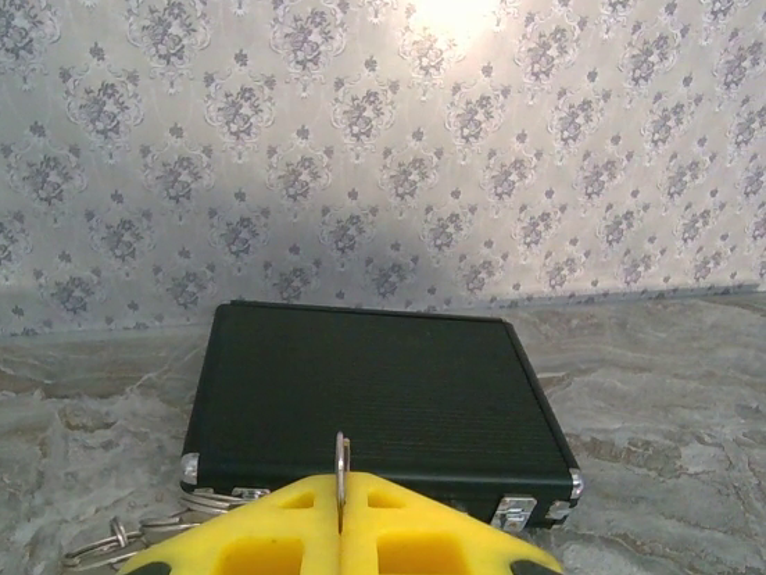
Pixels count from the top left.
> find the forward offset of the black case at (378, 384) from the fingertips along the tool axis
31.7 cm
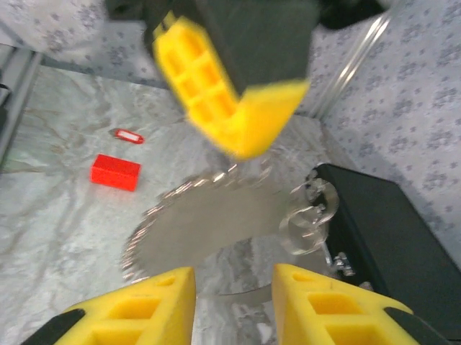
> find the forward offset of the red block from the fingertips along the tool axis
27.0 cm
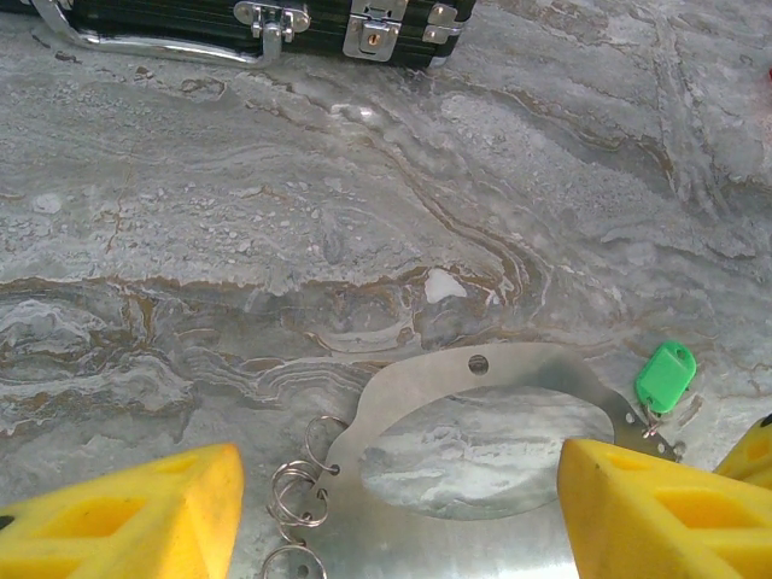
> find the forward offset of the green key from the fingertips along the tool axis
13.6 cm
